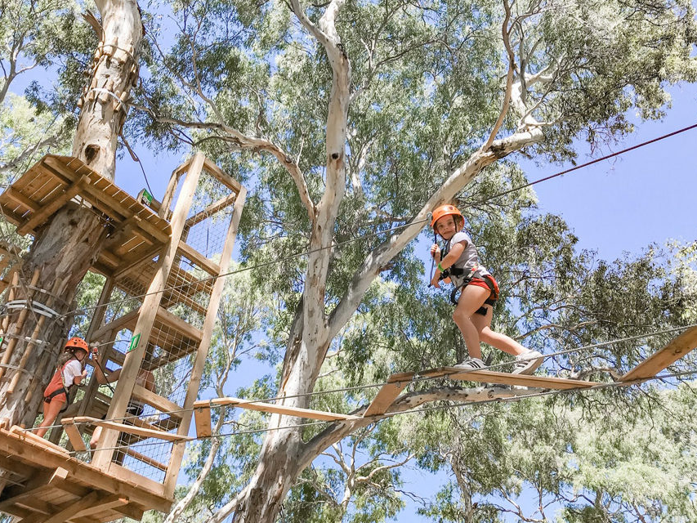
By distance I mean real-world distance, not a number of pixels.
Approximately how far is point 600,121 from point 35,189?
349 inches

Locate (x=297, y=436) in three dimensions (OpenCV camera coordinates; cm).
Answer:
(-64, 221, 870)

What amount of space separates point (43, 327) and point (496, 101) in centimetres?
933

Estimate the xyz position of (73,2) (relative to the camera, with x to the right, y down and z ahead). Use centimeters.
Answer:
(-589, -555, 1467)

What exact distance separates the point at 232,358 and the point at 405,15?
29.9 feet

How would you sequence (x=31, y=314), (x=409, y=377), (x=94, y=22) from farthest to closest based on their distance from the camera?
(x=94, y=22) → (x=31, y=314) → (x=409, y=377)

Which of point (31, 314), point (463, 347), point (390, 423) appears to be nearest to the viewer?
point (31, 314)

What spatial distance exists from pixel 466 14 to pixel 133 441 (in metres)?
9.98

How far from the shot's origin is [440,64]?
13.0 meters

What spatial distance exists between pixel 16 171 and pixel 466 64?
10.5 m

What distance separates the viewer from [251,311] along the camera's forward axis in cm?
1742

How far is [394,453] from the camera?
16.9m

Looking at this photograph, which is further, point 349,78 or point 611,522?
point 611,522

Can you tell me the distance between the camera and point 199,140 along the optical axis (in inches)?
482

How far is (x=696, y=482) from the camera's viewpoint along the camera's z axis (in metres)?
18.4

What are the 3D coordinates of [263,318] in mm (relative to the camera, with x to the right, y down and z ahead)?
(-2163, 1445, 17546)

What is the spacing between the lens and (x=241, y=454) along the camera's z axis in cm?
1591

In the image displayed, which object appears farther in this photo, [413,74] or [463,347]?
[413,74]

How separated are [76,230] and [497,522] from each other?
1274 centimetres

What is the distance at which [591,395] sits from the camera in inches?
500

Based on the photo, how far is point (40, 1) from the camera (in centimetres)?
1496

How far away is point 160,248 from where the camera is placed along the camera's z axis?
7274mm

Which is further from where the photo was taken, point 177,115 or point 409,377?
point 177,115
